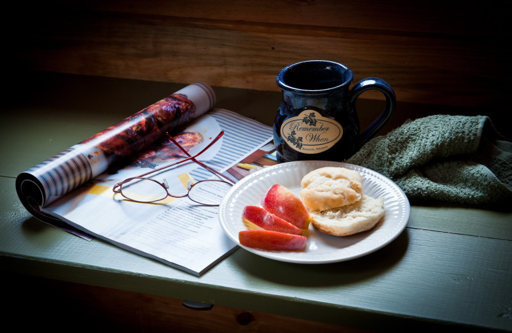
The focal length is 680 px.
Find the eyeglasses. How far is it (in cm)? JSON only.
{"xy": [160, 189], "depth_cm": 77.3}
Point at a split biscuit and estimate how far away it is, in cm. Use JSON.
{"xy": [349, 217], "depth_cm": 66.9}
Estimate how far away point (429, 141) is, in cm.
73.3
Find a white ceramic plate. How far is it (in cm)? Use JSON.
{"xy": [316, 237], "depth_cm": 66.9}
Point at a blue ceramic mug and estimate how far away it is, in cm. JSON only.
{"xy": [324, 111], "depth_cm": 73.3}
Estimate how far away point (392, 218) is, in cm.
67.3
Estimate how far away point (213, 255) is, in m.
0.665
